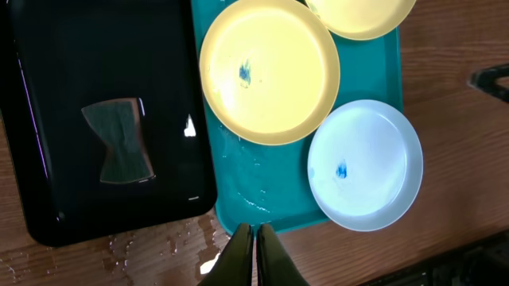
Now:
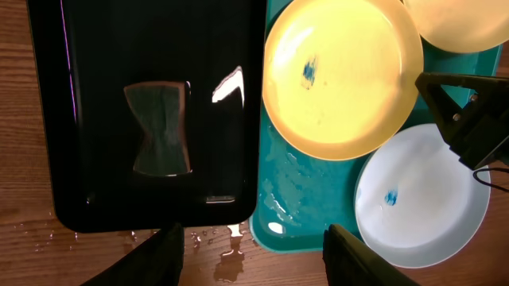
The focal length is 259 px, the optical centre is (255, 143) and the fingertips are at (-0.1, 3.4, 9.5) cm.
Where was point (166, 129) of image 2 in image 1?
[125, 139]
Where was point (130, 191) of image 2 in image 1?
[101, 203]
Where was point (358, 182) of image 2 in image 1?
[309, 162]
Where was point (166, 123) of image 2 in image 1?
[124, 134]
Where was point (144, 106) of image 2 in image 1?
[101, 121]
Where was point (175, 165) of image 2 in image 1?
[138, 170]
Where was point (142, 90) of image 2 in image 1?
[98, 107]
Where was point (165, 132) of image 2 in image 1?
[124, 142]
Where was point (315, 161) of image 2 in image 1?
[267, 150]
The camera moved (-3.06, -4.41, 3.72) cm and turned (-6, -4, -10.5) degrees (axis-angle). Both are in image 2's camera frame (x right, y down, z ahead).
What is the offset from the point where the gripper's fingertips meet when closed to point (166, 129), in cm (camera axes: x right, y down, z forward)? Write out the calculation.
Match in image 1: (125, 139)
Lens distortion: small
With the camera's turn undone = (125, 139) rotated by (6, 4, 10.5) degrees = (151, 91)
Disparity in y = 91 − 129 = -38 px
Pixels from centre = 91 − 143 = -52 px
Depth = (focal length × move down − pixels from centre × move ahead) / disparity = (259 × (-4.41) − (-52) × 3.72) / (-38) = (-1142.19 − (-193.44)) / (-38) = -948.75 / (-38) = 25.0 cm
Right of the camera = (x − centre x) × depth / focal length = (166 − 255) × 25.0 / 259 = -8.6 cm
Down from the camera = (y − centre y) × depth / focal length = (129 − 143) × 25.0 / 259 = -1.4 cm
From the fingertips = (right, down, depth) − fingertips = (-8.6, -1.4, 25.0) − (-0.1, 3.4, 9.5) = (-8.5, -4.8, 15.5) cm
Between the fingers? no
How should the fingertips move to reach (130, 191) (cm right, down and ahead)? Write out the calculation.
Match in image 1: (101, 203)
Lens distortion: small
With the camera's turn undone = (101, 203) rotated by (6, 4, 10.5) degrees = (121, 148)
Disparity in y = 148 − 191 = -43 px
Pixels from centre = 148 − 143 = 5 px
Depth = (focal length × move down − pixels from centre × move ahead) / disparity = (259 × (-4.41) − 5 × 3.72) / (-43) = (-1142.19 − 18.6) / (-43) = -1160.79 / (-43) = 27.0 cm
Right of the camera = (x − centre x) × depth / focal length = (130 − 255) × 27.0 / 259 = -13.0 cm
Down from the camera = (y − centre y) × depth / focal length = (191 − 143) × 27.0 / 259 = 5.0 cm
From the fingertips = (right, down, depth) − fingertips = (-13.0, 5.0, 27.0) − (-0.1, 3.4, 9.5) = (-12.9, 1.6, 17.5) cm
Between the fingers? no
